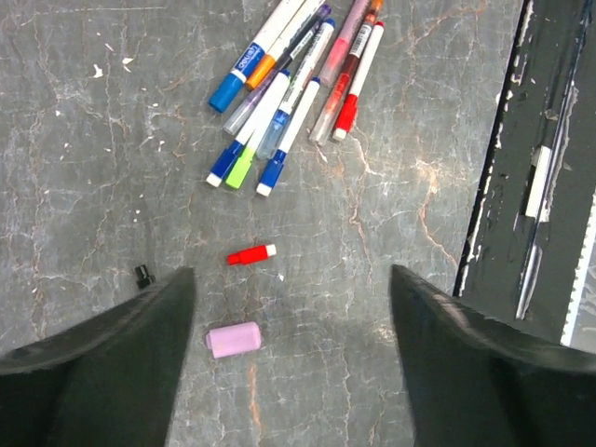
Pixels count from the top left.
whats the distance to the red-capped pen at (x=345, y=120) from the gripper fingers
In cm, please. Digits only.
22.7

